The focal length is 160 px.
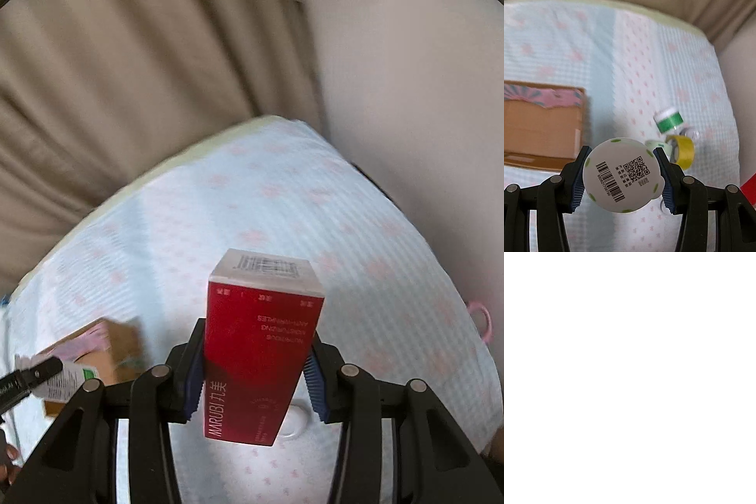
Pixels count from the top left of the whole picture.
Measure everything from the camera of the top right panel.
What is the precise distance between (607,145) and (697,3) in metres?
0.833

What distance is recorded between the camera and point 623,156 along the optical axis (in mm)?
82

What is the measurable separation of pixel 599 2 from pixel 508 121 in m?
0.570

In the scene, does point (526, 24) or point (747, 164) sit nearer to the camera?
point (526, 24)

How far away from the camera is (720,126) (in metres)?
0.510

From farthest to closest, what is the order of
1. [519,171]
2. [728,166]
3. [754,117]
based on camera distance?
[754,117] → [728,166] → [519,171]

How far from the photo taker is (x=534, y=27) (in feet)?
1.247

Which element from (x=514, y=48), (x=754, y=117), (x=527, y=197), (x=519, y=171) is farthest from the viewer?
(x=754, y=117)

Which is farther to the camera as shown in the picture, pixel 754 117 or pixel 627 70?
pixel 754 117

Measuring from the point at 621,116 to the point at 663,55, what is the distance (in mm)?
285

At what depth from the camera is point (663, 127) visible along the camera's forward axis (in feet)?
1.312

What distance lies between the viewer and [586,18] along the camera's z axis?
0.445 metres

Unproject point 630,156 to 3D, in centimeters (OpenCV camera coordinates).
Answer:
(0.0, 1.7, 8.3)

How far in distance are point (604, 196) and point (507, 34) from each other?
612 mm

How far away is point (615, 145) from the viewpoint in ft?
0.276

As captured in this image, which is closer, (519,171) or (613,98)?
(519,171)

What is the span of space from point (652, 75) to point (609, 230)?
0.471 meters

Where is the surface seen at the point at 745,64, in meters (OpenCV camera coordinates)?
(0.617, -0.300, 0.594)

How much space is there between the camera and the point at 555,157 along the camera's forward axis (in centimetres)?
33.5

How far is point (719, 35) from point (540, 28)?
0.906m

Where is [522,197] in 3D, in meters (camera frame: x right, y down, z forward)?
(-0.056, 0.040, 0.062)

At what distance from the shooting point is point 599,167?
79mm

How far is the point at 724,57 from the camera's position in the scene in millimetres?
733
